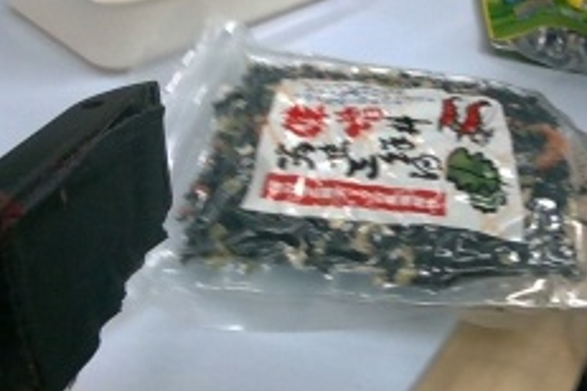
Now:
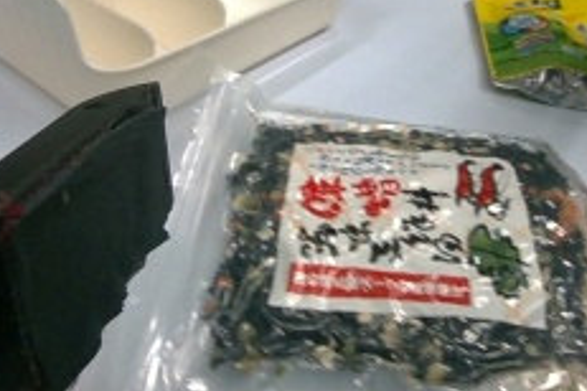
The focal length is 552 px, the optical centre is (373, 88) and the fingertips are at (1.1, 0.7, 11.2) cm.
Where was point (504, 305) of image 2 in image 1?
[480, 218]
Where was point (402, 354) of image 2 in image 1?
[372, 256]
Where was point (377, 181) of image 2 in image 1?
[360, 109]
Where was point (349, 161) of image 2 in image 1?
[334, 93]
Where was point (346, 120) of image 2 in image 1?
[337, 63]
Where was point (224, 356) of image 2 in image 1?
[194, 252]
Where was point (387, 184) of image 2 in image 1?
[370, 111]
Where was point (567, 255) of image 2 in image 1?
[551, 179]
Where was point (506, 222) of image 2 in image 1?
[489, 147]
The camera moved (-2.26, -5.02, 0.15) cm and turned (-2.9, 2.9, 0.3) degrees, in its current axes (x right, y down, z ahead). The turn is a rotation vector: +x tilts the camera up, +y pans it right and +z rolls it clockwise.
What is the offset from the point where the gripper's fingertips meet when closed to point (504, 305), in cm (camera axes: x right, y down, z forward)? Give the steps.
In image 1: (480, 218)
Lens distortion: small
Corrected for the turn = (480, 218) rotated by (2.9, -2.9, -0.3) degrees = (451, 187)
Parallax in y = 187 - 305 = -118 px
Pixels from centre = 187 - 88 = 99 px
Depth = (focal length * move down - pixels from centre * move ahead) / parallax = (552 * (-5.02) - 99 * 0.15) / (-118) = (-2771.04 - 14.85) / (-118) = -2785.89 / (-118) = 23.6 cm
Right of the camera = (x - centre x) * depth / focal length = (504 - 373) * 23.6 / 552 = 5.6 cm
Down from the camera = (y - centre y) * depth / focal length = (305 - 88) * 23.6 / 552 = 9.3 cm
From the fingertips = (right, down, depth) - fingertips = (5.6, 9.3, 23.6) - (1.1, 0.7, 11.2) = (4.5, 8.6, 12.4) cm
Would closing now pinch that exact spot? no
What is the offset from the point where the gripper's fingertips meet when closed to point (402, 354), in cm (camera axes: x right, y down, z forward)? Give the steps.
In image 1: (372, 256)
Lens distortion: small
Corrected for the turn = (372, 256) rotated by (2.9, -2.9, -0.3) degrees = (345, 226)
Parallax in y = 226 - 354 = -128 px
Pixels from centre = 226 - 88 = 138 px
Depth = (focal length * move down - pixels from centre * move ahead) / parallax = (552 * (-5.02) - 138 * 0.15) / (-128) = (-2771.04 - 20.7) / (-128) = -2791.74 / (-128) = 21.8 cm
Right of the camera = (x - centre x) * depth / focal length = (402 - 373) * 21.8 / 552 = 1.1 cm
Down from the camera = (y - centre y) * depth / focal length = (354 - 88) * 21.8 / 552 = 10.5 cm
From the fingertips = (right, down, depth) - fingertips = (1.1, 10.5, 21.8) - (1.1, 0.7, 11.2) = (0.0, 9.8, 10.6) cm
Would closing now pinch that exact spot? no
